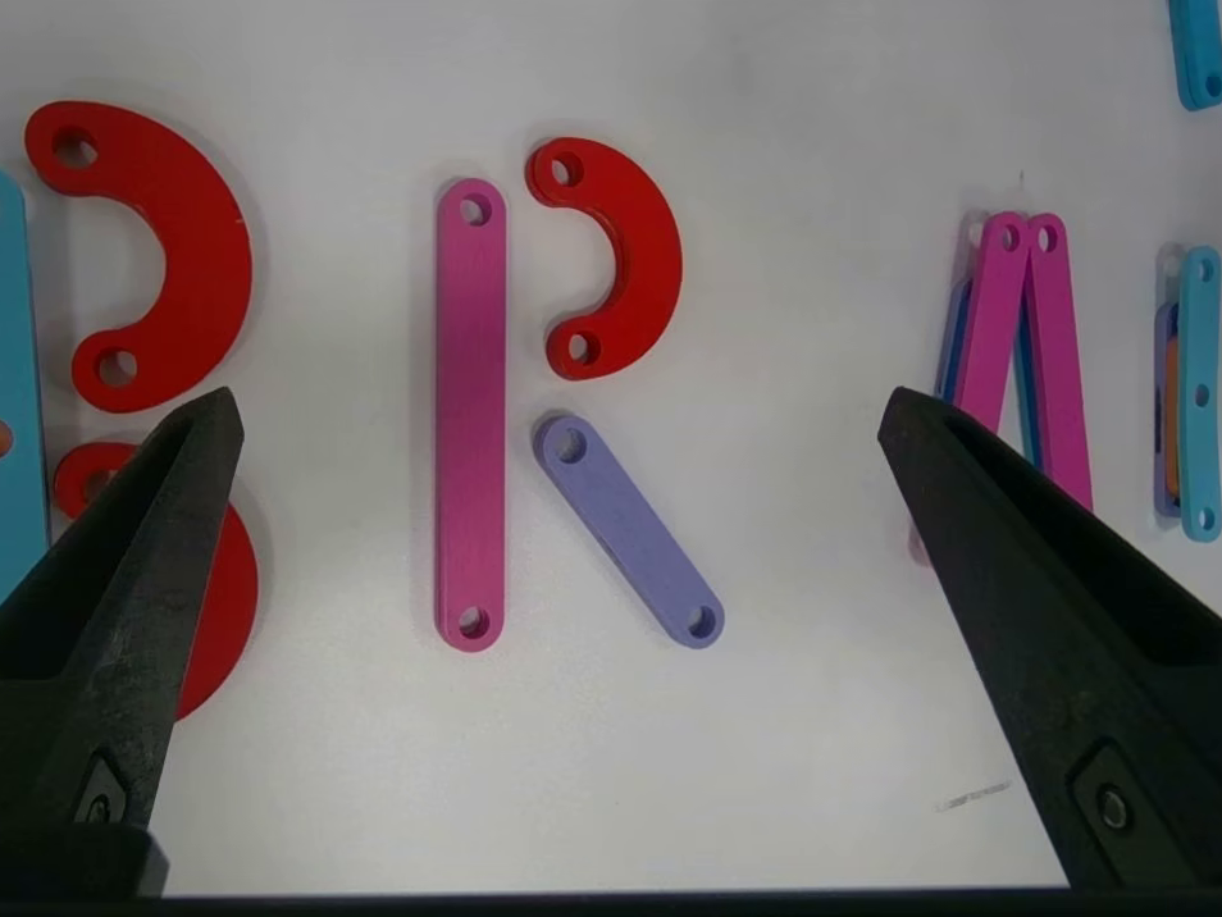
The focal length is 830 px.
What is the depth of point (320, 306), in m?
0.219
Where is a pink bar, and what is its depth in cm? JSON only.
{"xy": [474, 204], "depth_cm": 23.0}
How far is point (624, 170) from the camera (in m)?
0.241
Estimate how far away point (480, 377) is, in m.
0.228
